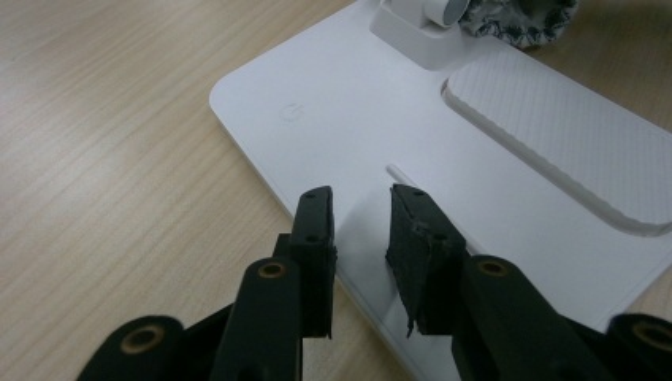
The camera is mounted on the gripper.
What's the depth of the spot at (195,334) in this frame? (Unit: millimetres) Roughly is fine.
63 millimetres

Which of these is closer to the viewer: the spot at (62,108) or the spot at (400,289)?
The spot at (400,289)

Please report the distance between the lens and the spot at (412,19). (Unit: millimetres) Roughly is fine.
150 millimetres

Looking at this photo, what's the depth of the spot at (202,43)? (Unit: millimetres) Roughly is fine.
206 millimetres

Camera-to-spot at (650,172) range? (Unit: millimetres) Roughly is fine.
112 millimetres

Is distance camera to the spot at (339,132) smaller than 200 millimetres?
Yep

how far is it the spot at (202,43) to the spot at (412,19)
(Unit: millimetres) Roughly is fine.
128 millimetres

